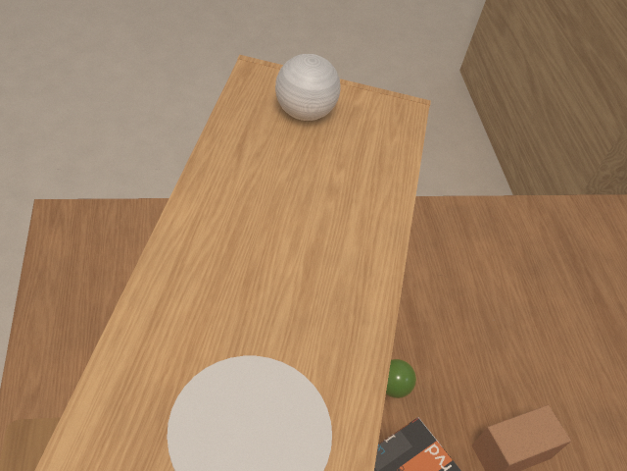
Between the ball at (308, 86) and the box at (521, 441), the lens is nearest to the ball.
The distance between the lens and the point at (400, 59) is 252.5 centimetres.
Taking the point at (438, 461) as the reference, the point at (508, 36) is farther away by 163.7 centimetres.
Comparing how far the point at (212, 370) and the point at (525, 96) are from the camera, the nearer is the point at (212, 370).
